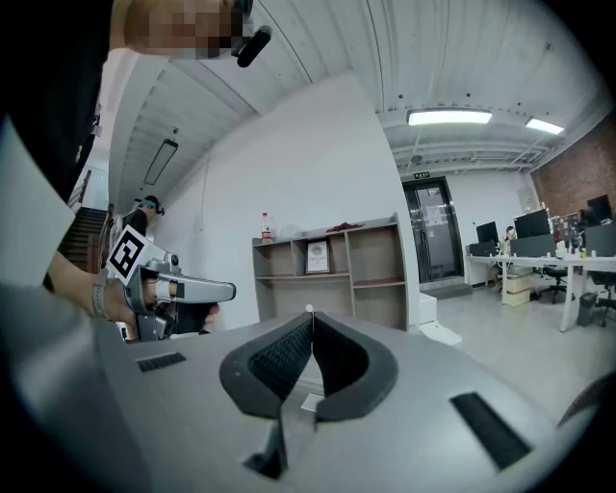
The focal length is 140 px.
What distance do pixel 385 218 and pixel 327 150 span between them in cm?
62.2

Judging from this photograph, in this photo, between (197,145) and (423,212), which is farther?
(423,212)

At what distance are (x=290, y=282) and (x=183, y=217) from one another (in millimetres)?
2137

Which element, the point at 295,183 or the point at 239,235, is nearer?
the point at 295,183

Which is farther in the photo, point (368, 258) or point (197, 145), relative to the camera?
point (197, 145)

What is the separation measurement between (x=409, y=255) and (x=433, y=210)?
3.260 metres

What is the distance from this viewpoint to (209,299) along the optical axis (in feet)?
0.527

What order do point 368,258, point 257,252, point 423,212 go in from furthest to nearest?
1. point 423,212
2. point 257,252
3. point 368,258

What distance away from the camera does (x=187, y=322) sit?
0.519ft

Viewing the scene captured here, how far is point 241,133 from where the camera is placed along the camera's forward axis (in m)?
1.403

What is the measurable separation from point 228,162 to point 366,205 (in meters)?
1.578

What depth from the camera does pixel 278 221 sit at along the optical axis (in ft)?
3.422

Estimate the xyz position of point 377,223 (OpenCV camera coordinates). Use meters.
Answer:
(0.373, -0.106, 0.776)

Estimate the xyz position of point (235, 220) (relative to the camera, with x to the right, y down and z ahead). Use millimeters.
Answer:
(-709, -200, 1243)

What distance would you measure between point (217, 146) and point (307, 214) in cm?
186.7

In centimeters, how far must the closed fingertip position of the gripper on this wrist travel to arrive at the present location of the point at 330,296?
80.0

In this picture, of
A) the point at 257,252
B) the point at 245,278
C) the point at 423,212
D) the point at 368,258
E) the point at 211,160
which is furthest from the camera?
the point at 423,212

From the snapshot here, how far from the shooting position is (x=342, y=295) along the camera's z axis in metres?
0.822

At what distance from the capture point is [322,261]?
844 millimetres

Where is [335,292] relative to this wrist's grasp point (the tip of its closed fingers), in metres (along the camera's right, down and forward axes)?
(0.148, 0.246, 0.733)

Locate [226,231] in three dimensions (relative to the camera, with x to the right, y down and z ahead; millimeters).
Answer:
(-826, -106, 1284)

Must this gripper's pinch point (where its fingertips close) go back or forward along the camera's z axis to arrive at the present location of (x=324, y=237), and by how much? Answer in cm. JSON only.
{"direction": "forward", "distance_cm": 73.9}

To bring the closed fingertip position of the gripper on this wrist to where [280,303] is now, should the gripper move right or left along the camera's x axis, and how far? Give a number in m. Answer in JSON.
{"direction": "left", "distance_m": 0.218}

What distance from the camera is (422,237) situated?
285.8 centimetres

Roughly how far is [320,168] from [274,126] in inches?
31.28

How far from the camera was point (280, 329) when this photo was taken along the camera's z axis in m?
0.072

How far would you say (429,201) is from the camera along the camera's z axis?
283.9 cm
